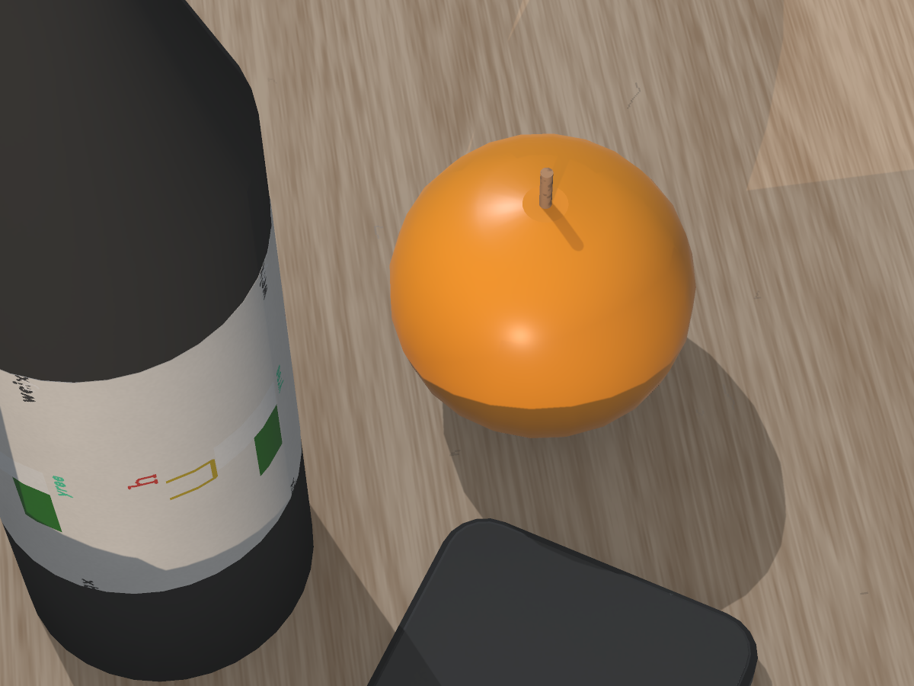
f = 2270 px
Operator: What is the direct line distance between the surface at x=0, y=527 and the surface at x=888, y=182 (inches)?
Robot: 8.4 inches
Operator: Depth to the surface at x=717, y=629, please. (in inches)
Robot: 17.8 inches
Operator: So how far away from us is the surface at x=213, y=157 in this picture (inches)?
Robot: 13.4 inches
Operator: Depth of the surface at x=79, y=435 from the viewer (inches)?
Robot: 14.6 inches
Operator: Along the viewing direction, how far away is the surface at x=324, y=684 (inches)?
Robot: 17.9 inches
